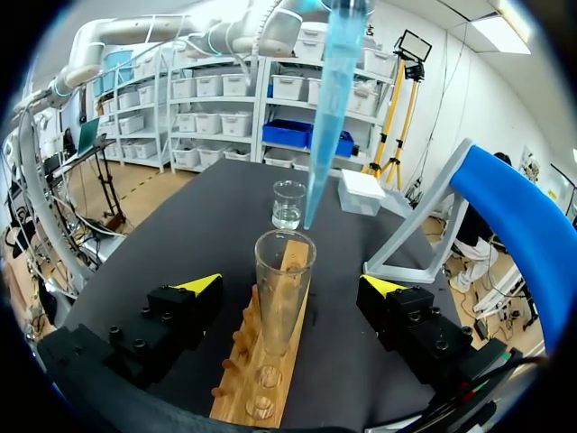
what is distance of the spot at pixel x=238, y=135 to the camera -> 1.76 m
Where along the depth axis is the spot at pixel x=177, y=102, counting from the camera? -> 1.59 m
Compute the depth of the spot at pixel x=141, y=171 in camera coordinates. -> 2.08 m
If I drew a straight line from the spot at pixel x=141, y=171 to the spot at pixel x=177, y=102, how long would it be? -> 1.22 m
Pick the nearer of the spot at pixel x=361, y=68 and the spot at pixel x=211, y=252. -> the spot at pixel x=211, y=252
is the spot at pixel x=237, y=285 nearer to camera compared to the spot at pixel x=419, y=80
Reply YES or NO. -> YES
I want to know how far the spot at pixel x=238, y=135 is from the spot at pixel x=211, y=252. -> 1.71 m
